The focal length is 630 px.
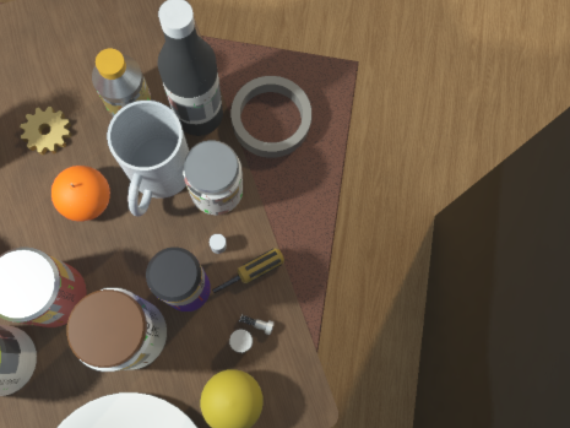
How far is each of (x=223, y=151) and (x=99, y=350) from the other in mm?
235

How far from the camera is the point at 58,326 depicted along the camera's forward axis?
0.719 m

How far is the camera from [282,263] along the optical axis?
733 mm

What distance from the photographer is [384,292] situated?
1.472 m

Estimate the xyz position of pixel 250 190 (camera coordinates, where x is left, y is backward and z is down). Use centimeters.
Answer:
(4.1, -76.5, -2.8)

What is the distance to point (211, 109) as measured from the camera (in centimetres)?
71.8

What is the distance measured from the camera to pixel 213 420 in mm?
650

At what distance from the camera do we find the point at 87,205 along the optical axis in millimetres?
701

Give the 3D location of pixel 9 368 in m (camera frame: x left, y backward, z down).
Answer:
(0.274, -0.629, 0.153)

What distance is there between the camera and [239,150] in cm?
77.6

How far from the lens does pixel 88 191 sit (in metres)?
0.699

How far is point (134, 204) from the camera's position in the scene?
2.189 ft

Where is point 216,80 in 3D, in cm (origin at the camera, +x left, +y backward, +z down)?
(7.3, -67.3, -14.2)
